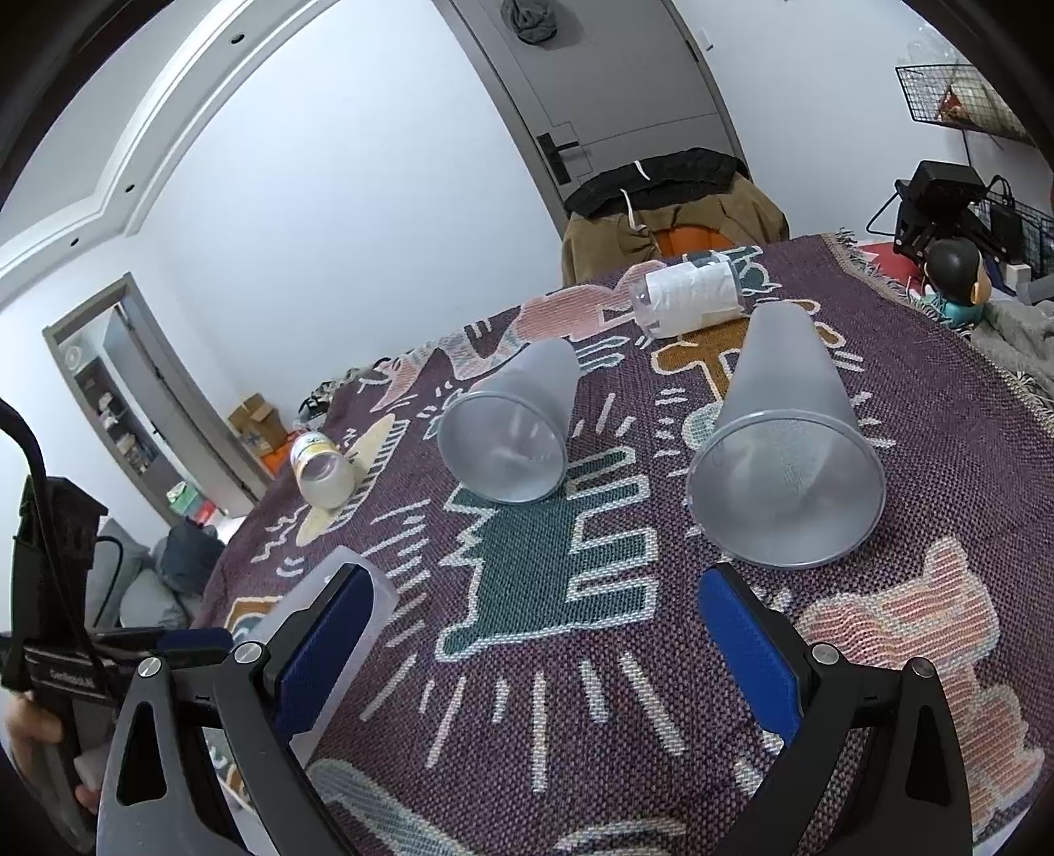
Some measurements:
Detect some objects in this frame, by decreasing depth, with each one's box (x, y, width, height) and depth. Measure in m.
1. cardboard box: [229, 394, 58, 63], 2.211 m
2. brown jacket: [562, 174, 227, 113], 0.741 m
3. clear bottle with white label: [291, 432, 66, 78], 0.383 m
4. translucent plastic cup: [437, 339, 143, 164], 0.261 m
5. translucent plastic cup: [687, 302, 198, 267], 0.195 m

